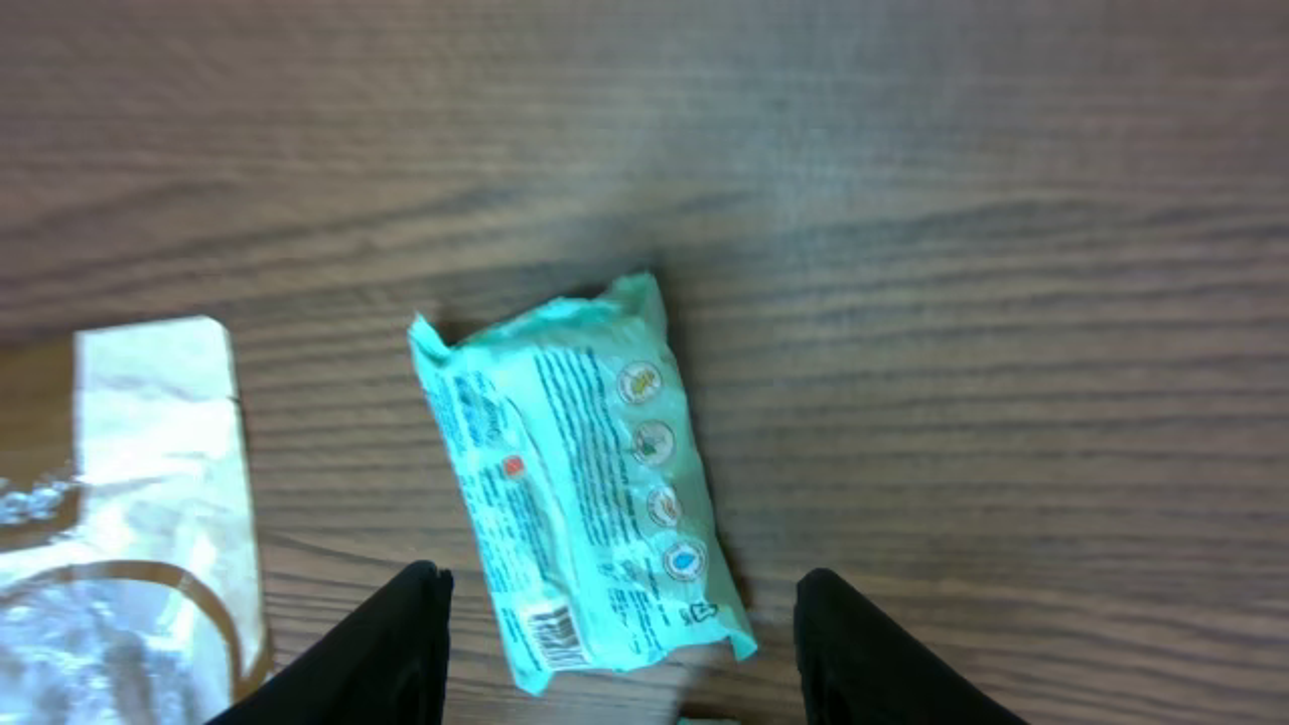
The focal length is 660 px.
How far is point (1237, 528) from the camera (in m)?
0.197
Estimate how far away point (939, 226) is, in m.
0.190
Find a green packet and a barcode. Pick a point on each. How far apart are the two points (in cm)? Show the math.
Green packet: at (556, 391), depth ≈ 18.0 cm
Barcode: at (552, 627), depth ≈ 19.7 cm
Offset across the image ≈ 7.2 cm
Depth offset = 19.7 - 18.0 = 1.7 cm
Distance = √(offset across the image² + depth offset²) = √(7.2² + 1.7²) = 7.4 cm
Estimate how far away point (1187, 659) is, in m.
0.205
